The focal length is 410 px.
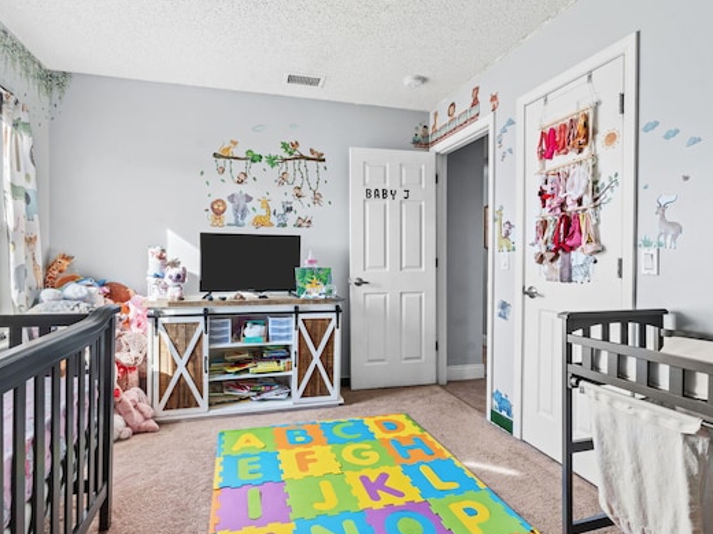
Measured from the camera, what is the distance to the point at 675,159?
1.67 metres

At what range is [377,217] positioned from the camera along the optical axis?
340cm

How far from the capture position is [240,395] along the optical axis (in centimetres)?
292

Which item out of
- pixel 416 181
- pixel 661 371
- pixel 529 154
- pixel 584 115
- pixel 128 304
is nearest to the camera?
pixel 661 371

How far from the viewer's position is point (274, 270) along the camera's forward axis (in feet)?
10.5

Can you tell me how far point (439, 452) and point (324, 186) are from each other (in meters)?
2.17

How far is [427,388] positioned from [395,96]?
7.88 ft

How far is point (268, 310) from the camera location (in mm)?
2924

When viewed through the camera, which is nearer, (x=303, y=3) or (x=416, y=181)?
(x=303, y=3)

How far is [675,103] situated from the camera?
1.66 m

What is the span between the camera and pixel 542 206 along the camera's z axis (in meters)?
2.35

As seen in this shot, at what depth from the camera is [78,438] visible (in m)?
1.33

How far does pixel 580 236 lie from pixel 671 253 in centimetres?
44

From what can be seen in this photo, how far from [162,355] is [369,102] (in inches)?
100

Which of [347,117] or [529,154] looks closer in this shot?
[529,154]

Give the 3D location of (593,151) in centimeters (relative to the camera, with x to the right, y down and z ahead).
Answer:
(113, -56, 204)

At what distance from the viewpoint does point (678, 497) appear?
3.84 feet

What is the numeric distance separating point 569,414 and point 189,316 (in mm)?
2241

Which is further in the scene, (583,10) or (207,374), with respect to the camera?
(207,374)

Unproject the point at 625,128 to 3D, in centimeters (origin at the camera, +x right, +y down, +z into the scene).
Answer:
(117, -61, 187)

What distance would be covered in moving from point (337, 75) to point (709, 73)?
210 centimetres

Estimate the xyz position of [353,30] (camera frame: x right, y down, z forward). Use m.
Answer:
(-0.03, -1.36, 2.36)

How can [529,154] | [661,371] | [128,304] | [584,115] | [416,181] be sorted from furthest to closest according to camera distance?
[416,181] > [128,304] > [529,154] > [584,115] > [661,371]
